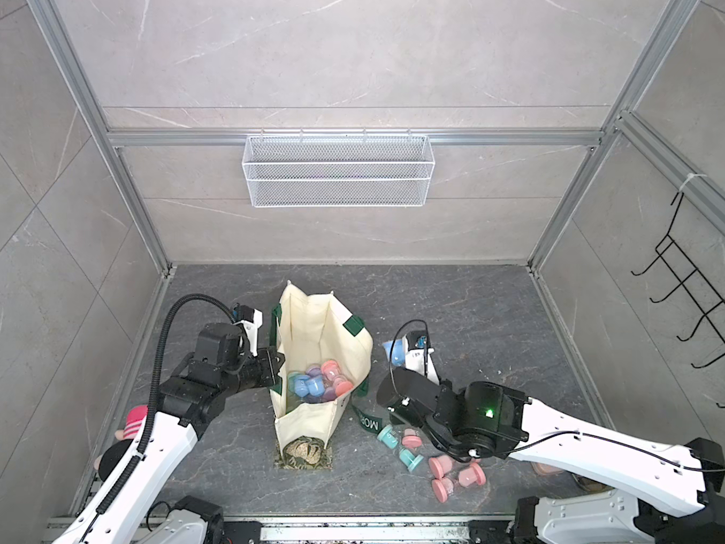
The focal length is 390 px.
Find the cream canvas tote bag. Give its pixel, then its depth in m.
(314, 327), 0.962 m
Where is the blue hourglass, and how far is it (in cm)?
(316, 385), 86.4 cm
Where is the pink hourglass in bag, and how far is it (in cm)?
(331, 370), 91.5 cm
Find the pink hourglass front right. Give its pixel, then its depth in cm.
(474, 475), 81.6 cm
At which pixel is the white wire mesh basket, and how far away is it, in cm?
(394, 174), 90.3 cm
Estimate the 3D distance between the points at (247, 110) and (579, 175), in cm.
85.9
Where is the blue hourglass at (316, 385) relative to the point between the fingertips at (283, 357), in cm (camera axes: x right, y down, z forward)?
6.2, 7.6, 8.6
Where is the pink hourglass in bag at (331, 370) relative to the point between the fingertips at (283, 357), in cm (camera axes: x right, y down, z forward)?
9.5, 5.1, 13.7
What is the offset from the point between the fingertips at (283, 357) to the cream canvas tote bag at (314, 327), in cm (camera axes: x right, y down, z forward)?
5.3, -4.4, 18.4
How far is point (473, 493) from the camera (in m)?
0.815
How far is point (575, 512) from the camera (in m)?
0.577
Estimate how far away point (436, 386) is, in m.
0.506
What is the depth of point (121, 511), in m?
0.427
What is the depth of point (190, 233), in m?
1.170
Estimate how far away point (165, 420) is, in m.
0.504
